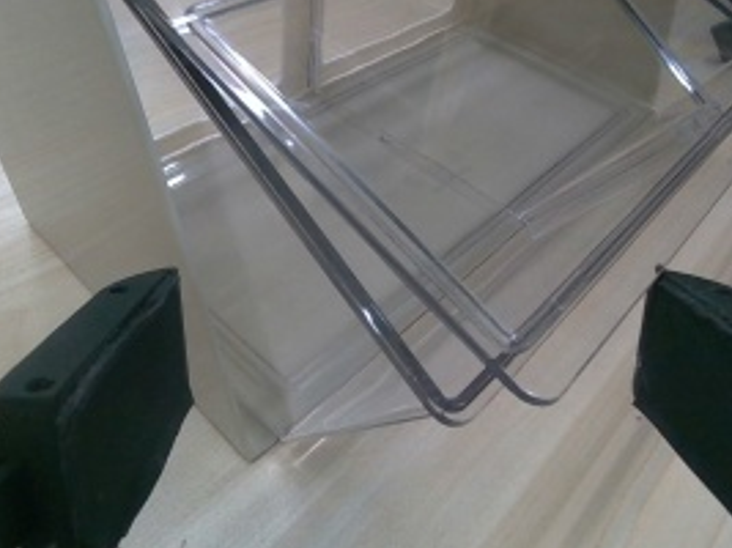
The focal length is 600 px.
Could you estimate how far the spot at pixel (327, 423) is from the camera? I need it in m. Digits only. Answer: 0.171
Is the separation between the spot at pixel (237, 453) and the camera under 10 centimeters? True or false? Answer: False
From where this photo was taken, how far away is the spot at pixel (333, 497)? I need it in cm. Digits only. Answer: 15.8
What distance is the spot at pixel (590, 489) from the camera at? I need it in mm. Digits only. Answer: 168
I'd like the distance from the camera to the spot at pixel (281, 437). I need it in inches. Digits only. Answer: 6.5
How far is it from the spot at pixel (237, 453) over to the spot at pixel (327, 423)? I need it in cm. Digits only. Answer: 2.6
